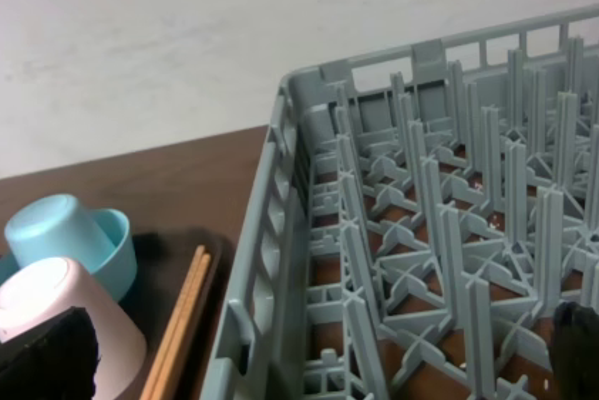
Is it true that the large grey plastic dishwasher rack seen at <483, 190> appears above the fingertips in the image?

yes

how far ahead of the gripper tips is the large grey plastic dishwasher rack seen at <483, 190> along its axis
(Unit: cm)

27.4 cm

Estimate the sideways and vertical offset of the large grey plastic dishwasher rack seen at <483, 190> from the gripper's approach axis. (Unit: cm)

right: 13.9 cm, down: 9.6 cm

